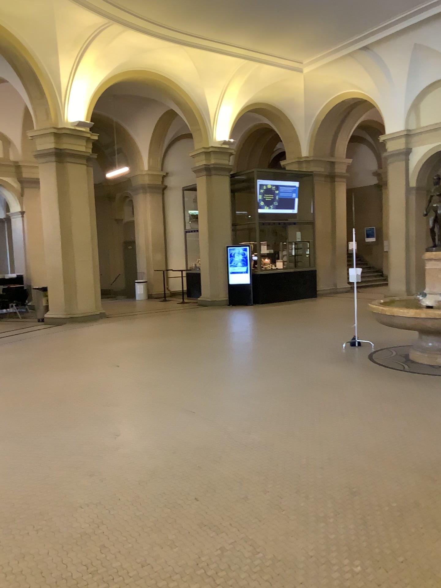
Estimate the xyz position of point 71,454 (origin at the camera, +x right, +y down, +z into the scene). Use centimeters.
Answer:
(-119, 134, 392)

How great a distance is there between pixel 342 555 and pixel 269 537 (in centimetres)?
41

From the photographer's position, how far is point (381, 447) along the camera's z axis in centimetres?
386

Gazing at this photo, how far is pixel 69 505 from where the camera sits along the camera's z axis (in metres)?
3.14

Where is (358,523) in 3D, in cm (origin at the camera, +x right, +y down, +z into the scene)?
(80, 137, 283)

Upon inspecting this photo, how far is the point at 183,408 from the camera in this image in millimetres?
4922

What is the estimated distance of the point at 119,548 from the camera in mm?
2674

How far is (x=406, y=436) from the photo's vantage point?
4066mm

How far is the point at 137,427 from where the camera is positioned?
447 cm

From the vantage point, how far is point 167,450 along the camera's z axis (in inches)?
156

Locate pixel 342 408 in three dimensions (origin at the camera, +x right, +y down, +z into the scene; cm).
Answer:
(120, 118, 476)

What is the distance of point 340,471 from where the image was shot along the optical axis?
3.50m

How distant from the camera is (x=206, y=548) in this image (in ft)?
8.68

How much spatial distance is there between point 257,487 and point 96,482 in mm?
1130
